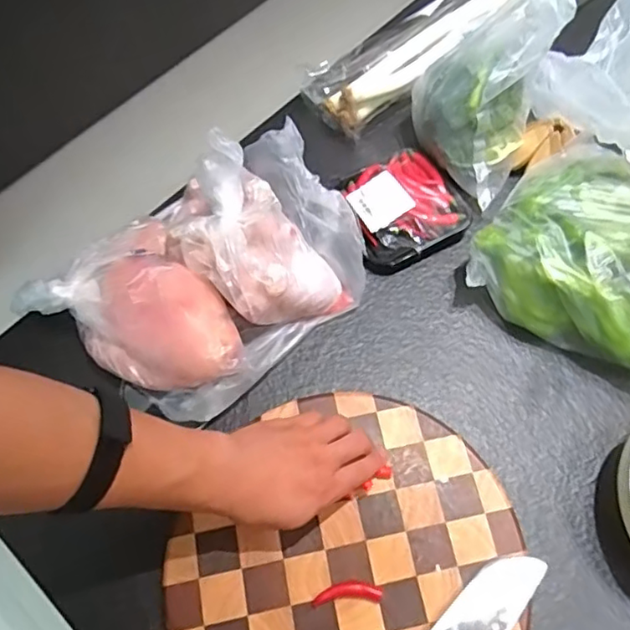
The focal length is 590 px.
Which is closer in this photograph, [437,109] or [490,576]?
[490,576]

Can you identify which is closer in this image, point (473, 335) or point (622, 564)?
point (622, 564)

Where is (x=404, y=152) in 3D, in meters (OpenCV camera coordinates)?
(0.110, -0.200, 0.723)

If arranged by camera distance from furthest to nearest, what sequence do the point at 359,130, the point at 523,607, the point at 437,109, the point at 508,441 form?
the point at 359,130
the point at 437,109
the point at 508,441
the point at 523,607

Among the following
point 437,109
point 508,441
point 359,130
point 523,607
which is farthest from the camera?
point 359,130

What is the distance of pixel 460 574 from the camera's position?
532 mm

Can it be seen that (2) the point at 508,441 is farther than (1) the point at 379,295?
No

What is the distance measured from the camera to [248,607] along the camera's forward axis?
527mm

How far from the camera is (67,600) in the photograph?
0.55 meters

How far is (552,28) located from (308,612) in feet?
1.99

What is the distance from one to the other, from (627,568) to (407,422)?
23.8 centimetres

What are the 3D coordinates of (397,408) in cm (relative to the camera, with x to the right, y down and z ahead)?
(8.4, 9.4, 59.9)

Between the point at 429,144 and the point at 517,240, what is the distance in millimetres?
171

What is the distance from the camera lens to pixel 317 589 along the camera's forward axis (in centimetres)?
53.0

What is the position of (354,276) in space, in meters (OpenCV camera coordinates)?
(0.044, -0.043, 0.657)

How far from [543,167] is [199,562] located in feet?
1.81

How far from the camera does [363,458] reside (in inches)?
21.17

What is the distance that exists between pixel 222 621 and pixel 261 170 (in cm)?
46.6

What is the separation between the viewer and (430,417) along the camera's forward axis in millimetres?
595

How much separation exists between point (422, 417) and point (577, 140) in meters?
0.37

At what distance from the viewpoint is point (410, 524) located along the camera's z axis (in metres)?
0.55

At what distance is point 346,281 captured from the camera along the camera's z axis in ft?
2.16

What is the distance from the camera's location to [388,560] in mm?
538
